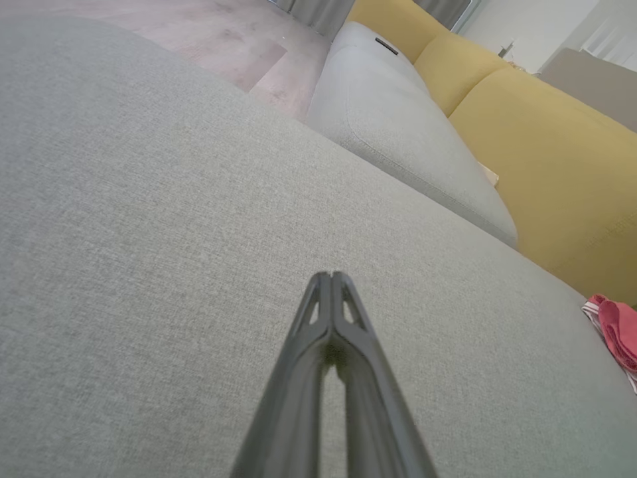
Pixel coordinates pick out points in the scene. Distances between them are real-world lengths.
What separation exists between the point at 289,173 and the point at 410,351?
18.9 cm

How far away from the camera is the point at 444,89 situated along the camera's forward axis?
5.839ft

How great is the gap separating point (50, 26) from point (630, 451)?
724 millimetres

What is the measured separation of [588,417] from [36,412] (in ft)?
1.416

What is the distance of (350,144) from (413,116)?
336 mm

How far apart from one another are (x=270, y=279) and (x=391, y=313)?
0.100 meters

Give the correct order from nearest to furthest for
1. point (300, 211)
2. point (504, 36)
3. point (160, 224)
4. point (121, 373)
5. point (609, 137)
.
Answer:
point (121, 373) < point (160, 224) < point (300, 211) < point (609, 137) < point (504, 36)

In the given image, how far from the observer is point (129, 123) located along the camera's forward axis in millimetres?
250

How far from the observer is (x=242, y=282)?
201mm

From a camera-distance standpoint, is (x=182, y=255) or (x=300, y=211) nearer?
(x=182, y=255)

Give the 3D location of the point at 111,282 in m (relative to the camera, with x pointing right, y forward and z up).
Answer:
(-0.105, 0.165, -0.022)

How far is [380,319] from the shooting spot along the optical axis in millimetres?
238

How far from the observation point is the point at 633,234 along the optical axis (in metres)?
0.656

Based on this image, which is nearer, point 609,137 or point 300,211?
point 300,211

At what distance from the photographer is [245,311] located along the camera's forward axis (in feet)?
0.623

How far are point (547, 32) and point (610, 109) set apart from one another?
886 millimetres

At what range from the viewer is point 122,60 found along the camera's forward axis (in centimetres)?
31.7

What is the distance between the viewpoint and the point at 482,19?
262.8cm

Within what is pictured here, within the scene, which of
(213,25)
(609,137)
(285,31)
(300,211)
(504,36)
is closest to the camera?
(300,211)

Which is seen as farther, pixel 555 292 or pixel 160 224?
pixel 555 292

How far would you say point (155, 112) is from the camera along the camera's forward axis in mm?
276

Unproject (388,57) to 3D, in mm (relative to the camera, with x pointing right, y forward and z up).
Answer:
(345, 1607, 894)

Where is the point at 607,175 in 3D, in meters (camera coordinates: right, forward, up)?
(0.677, 0.722, 0.150)
